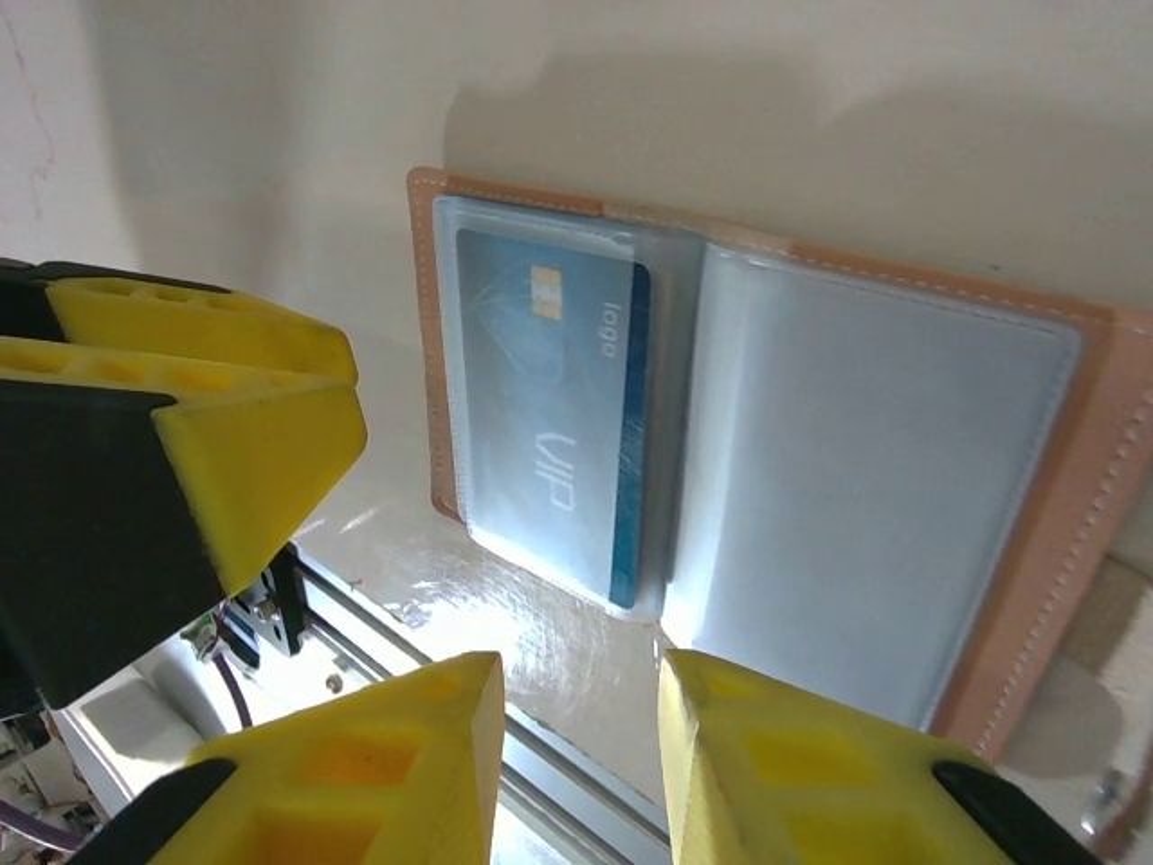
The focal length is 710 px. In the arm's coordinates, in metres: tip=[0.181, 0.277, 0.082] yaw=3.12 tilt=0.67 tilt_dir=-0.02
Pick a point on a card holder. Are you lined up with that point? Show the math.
Card holder: pixel (910, 458)
Going straight down, the gripper lands at: (778, 498)
Error right in the image ≈ 0.021 m
Error up in the image ≈ 0.014 m
Image right, in the arm's axes = (cos(yaw), sin(yaw)) = (cos(3.12), sin(3.12)) = (-1.000, 0.022)
Image up, in the arm's axes = (-sin(yaw), cos(yaw)) = (-0.022, -1.000)
Move = error right × image right + error up × image up = 0.021 × (-1.000, 0.022) + 0.014 × (-0.022, -1.000) = (-0.021, -0.014) m
Goal = tip + move = (0.181, 0.277) + (-0.021, -0.014) = (0.160, 0.263) m
Length of the move = √((-0.021)² + (-0.014)²) = 0.025 m
Lined up (within 0.02 m)? 0.025 ≥ 0.02, so no
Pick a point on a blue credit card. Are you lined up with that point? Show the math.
Blue credit card: pixel (553, 316)
Going straight down, the gripper lands at: (778, 498)
Error right in the image ≈ -0.053 m
Error up in the image ≈ 0.027 m
Image right, in the arm's axes = (cos(yaw), sin(yaw)) = (cos(3.12), sin(3.12)) = (-1.000, 0.022)
Image up, in the arm's axes = (-sin(yaw), cos(yaw)) = (-0.022, -1.000)
Move = error right × image right + error up × image up = -0.053 × (-1.000, 0.022) + 0.027 × (-0.022, -1.000) = (0.052, -0.028) m
Goal = tip + move = (0.181, 0.277) + (0.052, -0.028) = (0.233, 0.249) m
Length of the move = √(0.052² + (-0.028)²) = 0.059 m
Lined up (within 0.02 m)? 0.059 ≥ 0.02, so no
